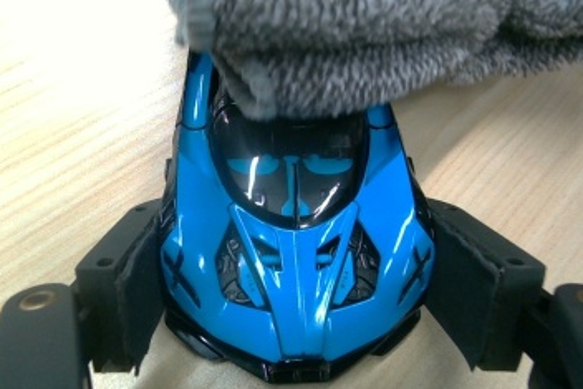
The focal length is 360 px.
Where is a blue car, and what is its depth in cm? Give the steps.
Pixel: (297, 250)
Endpoints: (163, 203), (432, 257)
Apparent size = sqrt((432 - 163)**2 + (257 - 203)**2) = 274 px
Actual size ~ 6.0 cm
Depth = focal length * actual size / apparent size = 360 * 6.0 / 274 = 7.9 cm
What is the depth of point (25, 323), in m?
0.06
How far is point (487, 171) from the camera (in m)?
0.12
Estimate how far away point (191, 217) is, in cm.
7.8
